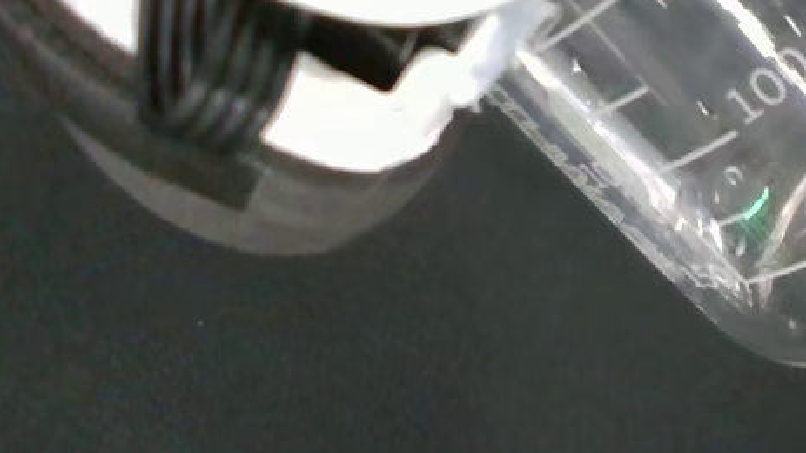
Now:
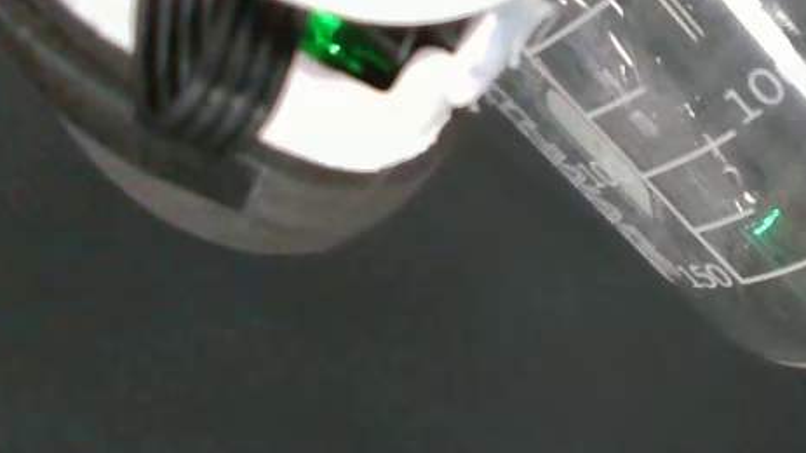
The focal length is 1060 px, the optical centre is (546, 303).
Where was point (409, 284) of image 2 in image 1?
[380, 278]
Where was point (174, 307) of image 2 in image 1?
[124, 302]
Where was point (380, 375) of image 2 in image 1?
[347, 374]
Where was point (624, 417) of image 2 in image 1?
[608, 419]
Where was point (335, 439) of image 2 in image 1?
[298, 443]
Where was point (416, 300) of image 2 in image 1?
[387, 295]
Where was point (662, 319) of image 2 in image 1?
[650, 316]
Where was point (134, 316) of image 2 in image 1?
[80, 311]
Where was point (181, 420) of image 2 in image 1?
[131, 423]
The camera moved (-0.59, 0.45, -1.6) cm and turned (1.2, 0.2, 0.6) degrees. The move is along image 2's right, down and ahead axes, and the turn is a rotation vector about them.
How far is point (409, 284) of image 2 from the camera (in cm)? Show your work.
In image 1: (380, 278)
Lens distortion: small
Without the rotation = (380, 278) rotated by (-1.2, -0.2, -0.6) degrees = (376, 302)
Parallax in x = 376 - 409 = -33 px
Pixels from centre = 376 - 546 = -170 px
Depth = (focal length * move right - pixels from centre * move ahead) / parallax = (1060 * (-0.59) - (-170) * (-1.6)) / (-33) = (-625.4 - 272) / (-33) = -897.4 / (-33) = 27.2 cm
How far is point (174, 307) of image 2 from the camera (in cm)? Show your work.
In image 1: (124, 302)
Lens distortion: small
Without the rotation = (124, 302) rotated by (-1.2, -0.2, -0.6) degrees = (120, 329)
Parallax in x = 120 - 174 = -54 px
Pixels from centre = 120 - 546 = -426 px
Depth = (focal length * move right - pixels from centre * move ahead) / parallax = (1060 * (-0.59) - (-426) * (-1.6)) / (-54) = (-625.4 - 681.6) / (-54) = -1307 / (-54) = 24.2 cm
